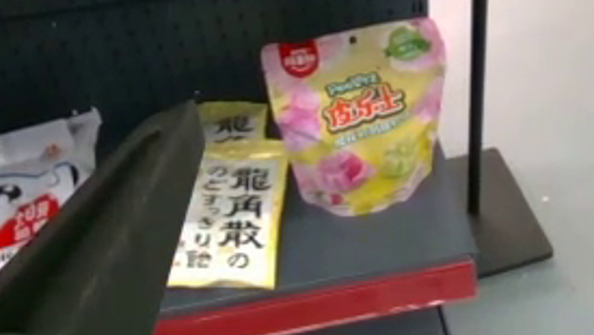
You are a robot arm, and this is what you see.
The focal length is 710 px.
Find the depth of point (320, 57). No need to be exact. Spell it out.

Sixty-six centimetres

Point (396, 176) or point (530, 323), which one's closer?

Point (396, 176)

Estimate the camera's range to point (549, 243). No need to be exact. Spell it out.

One hundred thirty-one centimetres

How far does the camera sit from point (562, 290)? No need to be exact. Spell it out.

One hundred twenty-eight centimetres

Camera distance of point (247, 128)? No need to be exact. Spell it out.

Eighty-five centimetres

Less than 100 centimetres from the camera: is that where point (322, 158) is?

Yep

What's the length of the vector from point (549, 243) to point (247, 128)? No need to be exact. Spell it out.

Seventy-four centimetres

